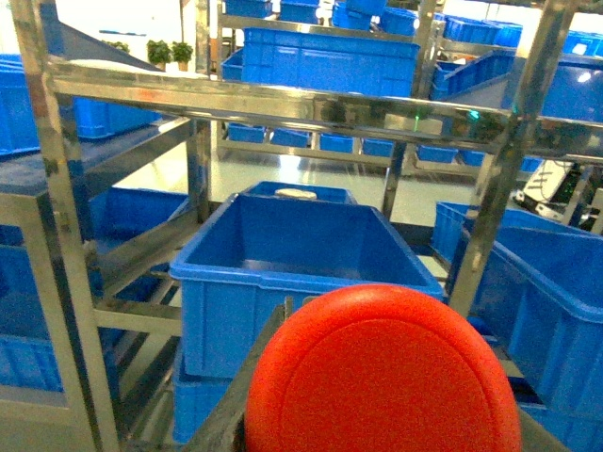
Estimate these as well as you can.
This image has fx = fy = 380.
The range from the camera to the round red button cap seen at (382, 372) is 6.0 cm.
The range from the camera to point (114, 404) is 79.7 cm.
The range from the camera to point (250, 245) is 95.2 cm.
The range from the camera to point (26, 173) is 69.5 cm.
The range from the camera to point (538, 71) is 47.8 cm.
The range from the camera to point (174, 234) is 112.5 cm.
